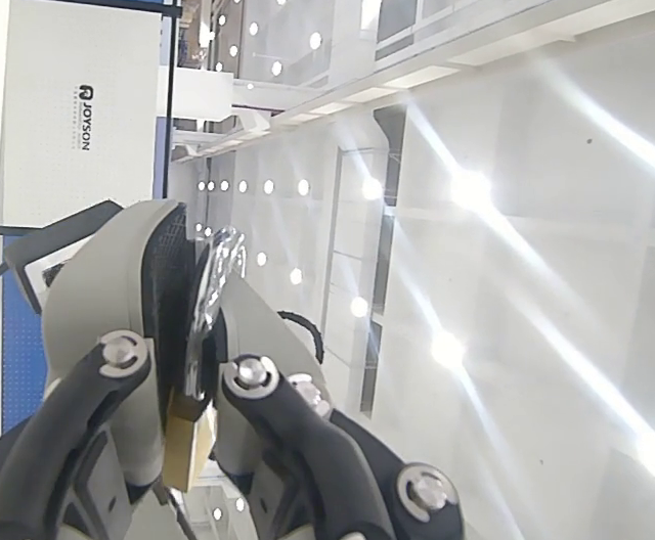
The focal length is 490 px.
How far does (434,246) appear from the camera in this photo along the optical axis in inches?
221.90

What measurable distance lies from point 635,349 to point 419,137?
2.773m

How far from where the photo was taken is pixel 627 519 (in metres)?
4.716

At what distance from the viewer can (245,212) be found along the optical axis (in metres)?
7.677

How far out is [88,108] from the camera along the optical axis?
2.489 m

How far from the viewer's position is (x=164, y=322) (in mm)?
111

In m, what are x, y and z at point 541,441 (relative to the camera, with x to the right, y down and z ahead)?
(1.929, 1.574, 5.092)

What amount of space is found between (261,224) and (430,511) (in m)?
7.463

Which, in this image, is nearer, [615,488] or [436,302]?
[615,488]

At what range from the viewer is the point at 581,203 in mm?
4780

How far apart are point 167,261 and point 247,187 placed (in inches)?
302.62

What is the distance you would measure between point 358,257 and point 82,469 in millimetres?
6202

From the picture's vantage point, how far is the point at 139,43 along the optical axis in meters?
2.530

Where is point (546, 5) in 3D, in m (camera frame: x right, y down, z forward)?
(1.798, -2.198, 4.453)

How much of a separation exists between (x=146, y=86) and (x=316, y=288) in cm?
441.7

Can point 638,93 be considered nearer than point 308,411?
No

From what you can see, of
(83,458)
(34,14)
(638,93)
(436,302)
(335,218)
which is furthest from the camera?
(335,218)

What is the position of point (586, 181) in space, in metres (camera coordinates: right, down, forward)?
(2.169, -0.759, 4.743)

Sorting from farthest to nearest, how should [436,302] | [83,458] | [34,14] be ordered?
[436,302]
[34,14]
[83,458]

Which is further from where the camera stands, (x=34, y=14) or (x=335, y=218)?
(x=335, y=218)

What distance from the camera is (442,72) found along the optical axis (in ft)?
17.330

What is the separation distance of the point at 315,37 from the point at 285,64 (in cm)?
71.7

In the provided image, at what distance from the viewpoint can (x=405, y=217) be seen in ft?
19.143
